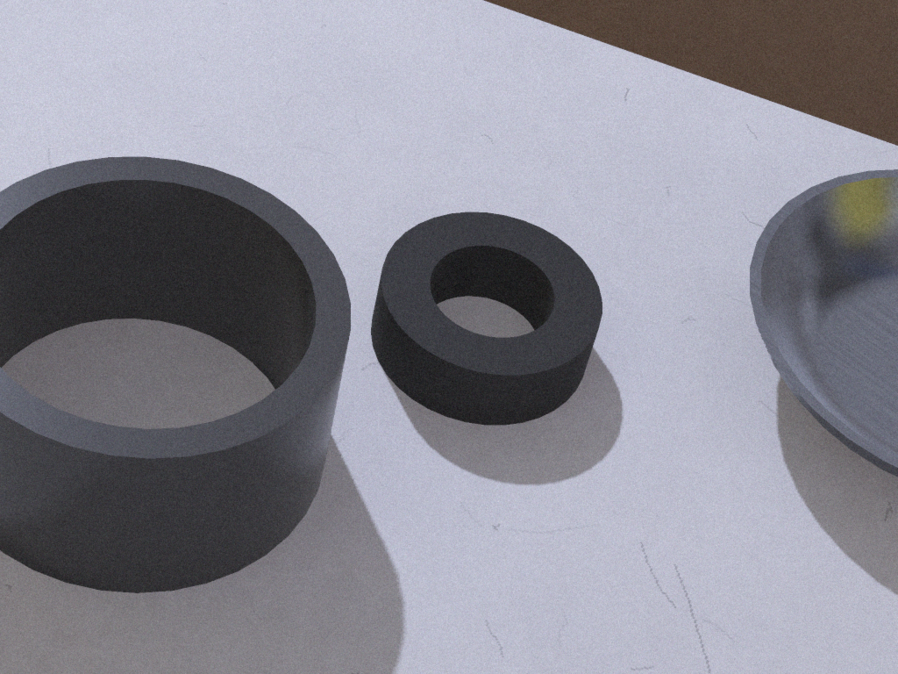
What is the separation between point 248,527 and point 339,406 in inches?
2.29

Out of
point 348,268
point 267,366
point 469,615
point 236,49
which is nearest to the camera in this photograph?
point 469,615

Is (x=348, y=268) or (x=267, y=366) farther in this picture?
(x=348, y=268)

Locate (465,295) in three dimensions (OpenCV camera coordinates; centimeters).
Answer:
(0.4, -1.1, 53.9)

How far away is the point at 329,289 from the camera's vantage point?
466 mm

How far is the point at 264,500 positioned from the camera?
1.488 feet

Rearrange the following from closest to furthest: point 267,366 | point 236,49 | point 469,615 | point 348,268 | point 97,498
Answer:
point 97,498, point 469,615, point 267,366, point 348,268, point 236,49

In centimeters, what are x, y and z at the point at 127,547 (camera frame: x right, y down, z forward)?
(-7.0, 4.6, 44.6)

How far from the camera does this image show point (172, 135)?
56.3 cm

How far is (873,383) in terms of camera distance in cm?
53.7

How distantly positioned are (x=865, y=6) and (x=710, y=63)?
0.085m

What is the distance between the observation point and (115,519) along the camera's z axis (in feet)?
1.441

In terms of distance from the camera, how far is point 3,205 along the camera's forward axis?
1.531 feet

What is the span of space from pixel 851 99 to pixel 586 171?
43.5cm

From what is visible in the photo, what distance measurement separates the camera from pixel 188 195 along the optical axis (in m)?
0.483

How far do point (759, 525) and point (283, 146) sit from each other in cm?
17.0

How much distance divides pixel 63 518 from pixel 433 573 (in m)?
0.089

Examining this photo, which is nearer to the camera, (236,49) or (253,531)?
(253,531)

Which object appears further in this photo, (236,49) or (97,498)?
(236,49)

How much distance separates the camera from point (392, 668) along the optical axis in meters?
0.457

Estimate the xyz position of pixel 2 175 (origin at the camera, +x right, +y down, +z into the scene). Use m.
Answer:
(-0.118, -0.043, 0.541)

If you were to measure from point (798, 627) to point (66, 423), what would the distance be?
0.589 feet

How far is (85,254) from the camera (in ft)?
1.617
